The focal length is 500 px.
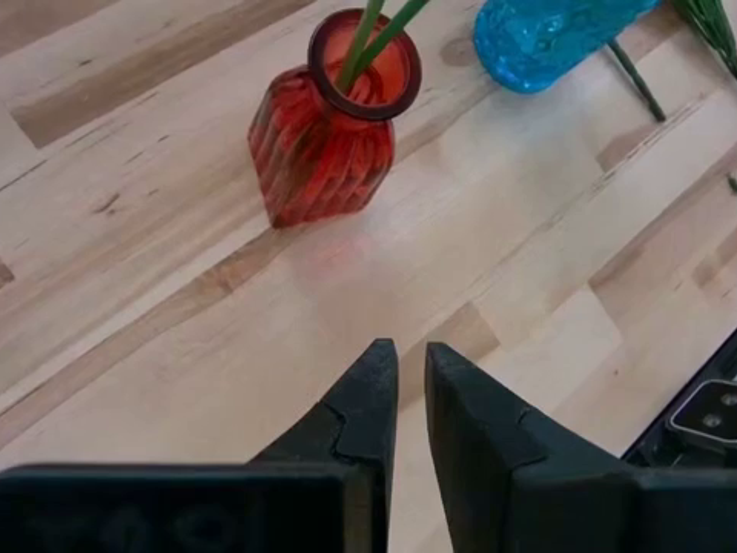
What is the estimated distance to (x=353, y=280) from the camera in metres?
0.262

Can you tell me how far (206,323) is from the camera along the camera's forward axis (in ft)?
0.786

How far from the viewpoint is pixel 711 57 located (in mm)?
351

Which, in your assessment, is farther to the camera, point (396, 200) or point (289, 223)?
point (396, 200)

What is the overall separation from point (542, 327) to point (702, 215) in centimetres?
14.9

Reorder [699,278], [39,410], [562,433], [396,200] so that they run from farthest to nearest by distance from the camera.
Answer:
1. [699,278]
2. [396,200]
3. [39,410]
4. [562,433]

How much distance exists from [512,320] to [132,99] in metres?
0.230

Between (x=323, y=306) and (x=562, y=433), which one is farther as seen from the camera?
(x=323, y=306)

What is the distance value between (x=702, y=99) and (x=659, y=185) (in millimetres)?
79

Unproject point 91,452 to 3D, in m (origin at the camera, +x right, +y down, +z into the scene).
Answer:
(-0.124, 0.079, 0.220)

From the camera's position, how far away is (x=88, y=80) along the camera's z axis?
236mm

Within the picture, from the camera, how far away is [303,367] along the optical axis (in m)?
0.250

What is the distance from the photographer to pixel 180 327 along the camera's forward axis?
0.236 metres

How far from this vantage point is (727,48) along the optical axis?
34.3 centimetres

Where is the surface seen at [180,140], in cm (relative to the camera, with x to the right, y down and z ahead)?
(-9.3, -6.7, 24.5)

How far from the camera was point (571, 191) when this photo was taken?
30.6cm

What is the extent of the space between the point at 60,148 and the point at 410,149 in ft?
0.571

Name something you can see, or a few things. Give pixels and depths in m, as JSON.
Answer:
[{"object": "red vase", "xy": [323, 129], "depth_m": 0.176}]
